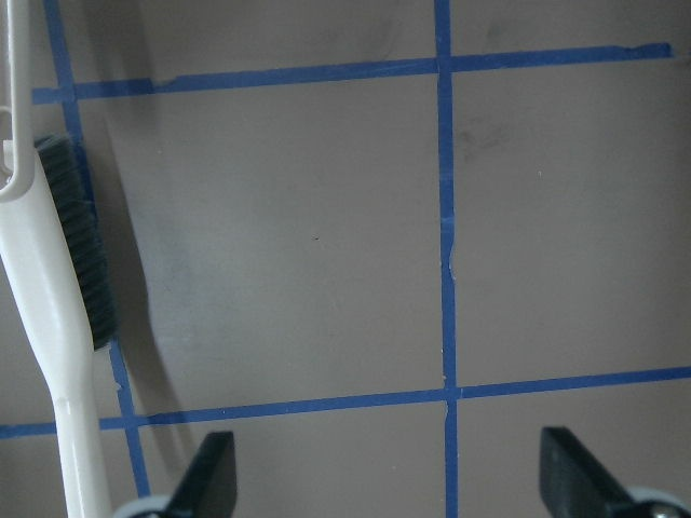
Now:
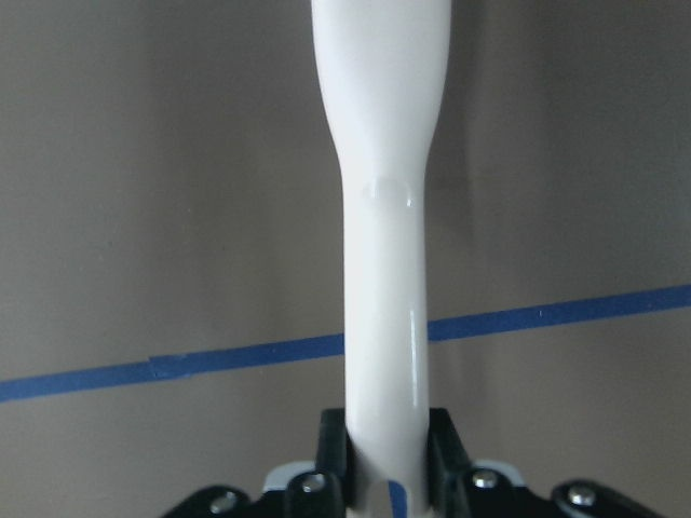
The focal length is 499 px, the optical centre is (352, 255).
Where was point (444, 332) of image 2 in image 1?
[167, 420]
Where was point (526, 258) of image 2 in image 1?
[212, 382]
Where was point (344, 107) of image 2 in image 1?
[61, 341]
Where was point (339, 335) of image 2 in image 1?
[106, 419]
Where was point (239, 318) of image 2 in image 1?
[47, 407]
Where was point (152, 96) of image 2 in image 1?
out of view
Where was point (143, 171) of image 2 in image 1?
out of view
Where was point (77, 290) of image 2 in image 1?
out of view
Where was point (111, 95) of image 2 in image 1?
out of view
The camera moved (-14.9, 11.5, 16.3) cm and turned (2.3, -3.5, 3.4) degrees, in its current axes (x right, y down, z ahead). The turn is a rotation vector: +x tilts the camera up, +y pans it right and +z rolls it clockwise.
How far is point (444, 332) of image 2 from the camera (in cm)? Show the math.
Match in image 1: (167, 420)
Lens distortion: small
Corrected for the turn = (167, 420) rotated by (-2.3, 3.5, -3.4) degrees = (209, 449)
Disparity in x = 209 - 444 = -235 px
Pixels from centre = 209 - 352 = -143 px
Depth = (focal length * move right - pixels from centre * move ahead) / disparity = (499 * (-14.9) - (-143) * 16.3) / (-235) = (-7435.1 - (-2330.9)) / (-235) = -5104.2 / (-235) = 21.7 cm
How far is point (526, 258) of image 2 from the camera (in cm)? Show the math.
Match in image 1: (212, 382)
Lens distortion: small
Corrected for the turn = (212, 382) rotated by (-2.3, 3.5, -3.4) degrees = (251, 409)
Disparity in x = 251 - 526 = -275 px
Pixels from centre = 251 - 352 = -101 px
Depth = (focal length * move right - pixels from centre * move ahead) / disparity = (499 * (-14.9) - (-101) * 16.3) / (-275) = (-7435.1 - (-1646.3)) / (-275) = -5788.8 / (-275) = 21.1 cm
